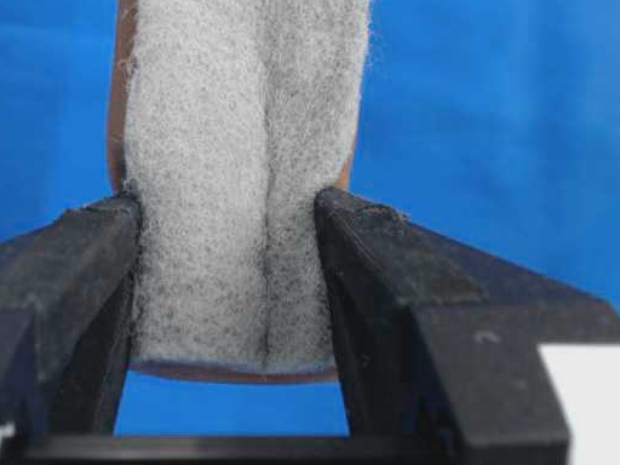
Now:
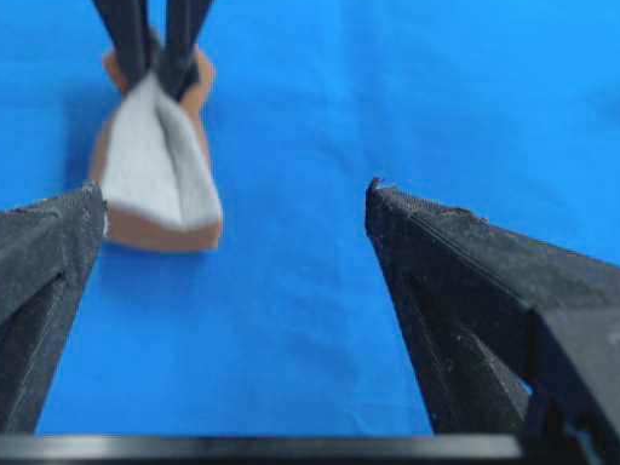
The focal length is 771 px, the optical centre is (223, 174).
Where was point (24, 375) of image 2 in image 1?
on the gripper
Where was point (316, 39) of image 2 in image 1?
[511, 41]
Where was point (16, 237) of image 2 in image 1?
on the gripper
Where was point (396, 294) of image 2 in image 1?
on the gripper
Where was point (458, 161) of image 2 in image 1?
out of view
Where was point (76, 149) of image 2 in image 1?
hidden
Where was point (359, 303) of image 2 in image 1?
hidden
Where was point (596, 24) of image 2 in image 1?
out of view
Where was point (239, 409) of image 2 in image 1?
out of view
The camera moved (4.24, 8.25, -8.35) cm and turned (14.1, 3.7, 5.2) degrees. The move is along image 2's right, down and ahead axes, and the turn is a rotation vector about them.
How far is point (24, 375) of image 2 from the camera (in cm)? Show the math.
In image 1: it moves with the camera, so can't triangulate
Depth by eye ≈ 12.9 cm
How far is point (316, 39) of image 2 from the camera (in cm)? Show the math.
In image 1: (511, 41)
Lens distortion: small
Corrected for the turn = (511, 41) rotated by (-14.1, -3.7, -5.2) degrees = (447, 210)
Shift in y = 210 − 39 = 171 px
Pixels from centre = 210 − 174 = 36 px
Depth = (focal length × move down − pixels from centre × move ahead) / shift = (771 × 8.25 − 36 × (-8.35)) / 171 = (6360.75 − (-300.6)) / 171 = 6661.35 / 171 = 39.0 cm
